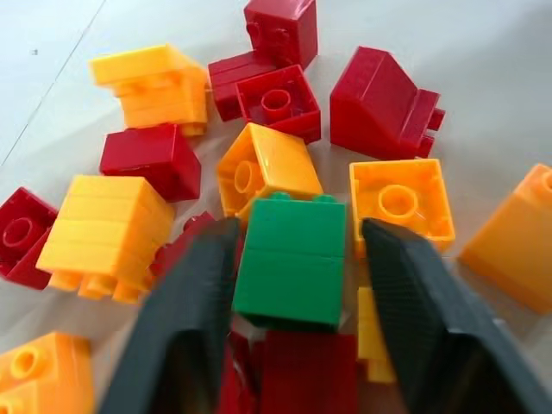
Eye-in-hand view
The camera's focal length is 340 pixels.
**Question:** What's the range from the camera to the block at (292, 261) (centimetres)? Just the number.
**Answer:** 9.7

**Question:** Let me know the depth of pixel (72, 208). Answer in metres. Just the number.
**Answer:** 0.124

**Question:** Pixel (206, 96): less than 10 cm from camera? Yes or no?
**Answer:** no

